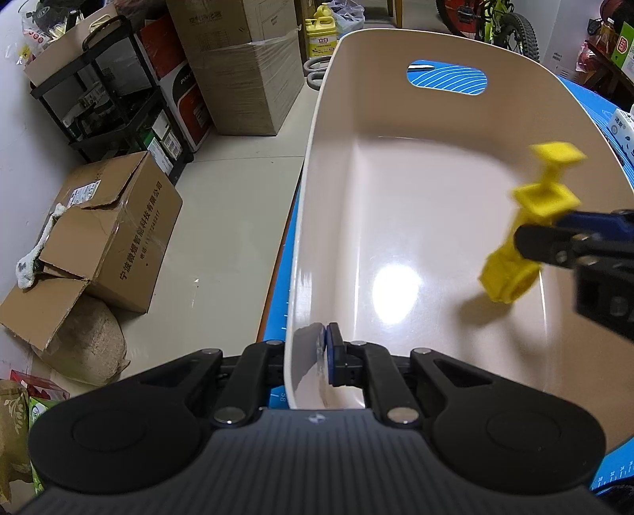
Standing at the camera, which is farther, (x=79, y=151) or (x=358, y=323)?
(x=79, y=151)

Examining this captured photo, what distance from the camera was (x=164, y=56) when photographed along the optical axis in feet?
2.102

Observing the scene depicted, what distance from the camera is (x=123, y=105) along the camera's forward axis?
2.002 feet

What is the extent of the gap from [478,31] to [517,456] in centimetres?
133.0

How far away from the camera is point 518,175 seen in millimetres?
242

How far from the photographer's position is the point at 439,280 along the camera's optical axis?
0.208 metres

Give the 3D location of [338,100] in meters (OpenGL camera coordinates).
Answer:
(0.013, 0.109, -0.184)

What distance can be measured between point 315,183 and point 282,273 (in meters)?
0.106

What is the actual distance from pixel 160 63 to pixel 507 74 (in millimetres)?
890

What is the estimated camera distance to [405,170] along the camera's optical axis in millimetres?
259

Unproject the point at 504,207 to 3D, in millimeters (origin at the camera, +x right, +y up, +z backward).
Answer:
(173, 47, -233)

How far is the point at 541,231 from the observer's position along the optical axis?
0.115 metres

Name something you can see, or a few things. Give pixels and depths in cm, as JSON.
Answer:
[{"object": "shelf", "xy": [115, 99], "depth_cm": 56.7}, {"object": "beige plastic bin", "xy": [436, 130], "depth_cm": 26.7}]

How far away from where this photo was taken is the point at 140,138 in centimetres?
68.6

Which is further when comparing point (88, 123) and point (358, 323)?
point (88, 123)

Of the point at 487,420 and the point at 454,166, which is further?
the point at 454,166

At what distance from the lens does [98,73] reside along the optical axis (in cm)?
44.8

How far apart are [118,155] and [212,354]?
95.0 centimetres
